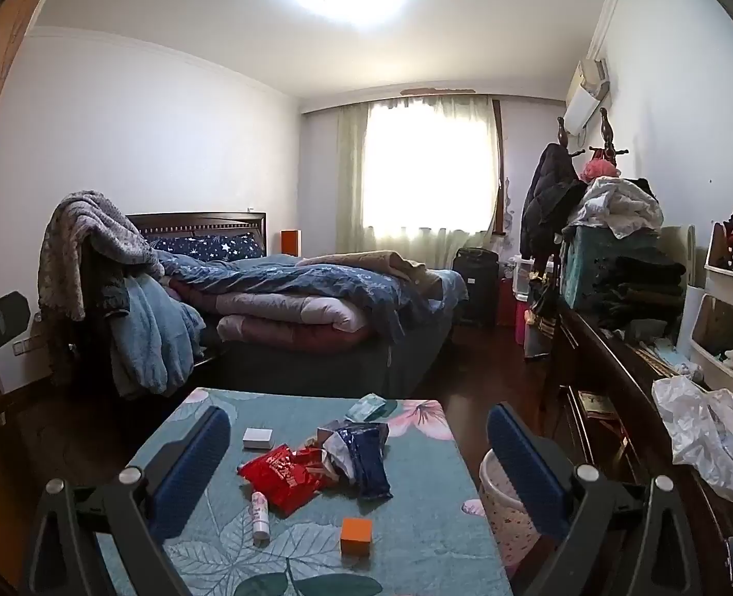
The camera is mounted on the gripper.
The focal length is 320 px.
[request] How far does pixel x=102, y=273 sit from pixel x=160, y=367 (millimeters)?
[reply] 322 millimeters
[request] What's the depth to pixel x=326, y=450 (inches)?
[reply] 16.5 inches
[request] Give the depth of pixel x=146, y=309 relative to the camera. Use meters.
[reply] 0.776 meters
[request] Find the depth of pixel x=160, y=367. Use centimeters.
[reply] 75.0 centimeters
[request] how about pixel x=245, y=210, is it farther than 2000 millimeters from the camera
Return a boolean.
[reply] true
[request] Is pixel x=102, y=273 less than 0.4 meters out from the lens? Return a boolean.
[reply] false
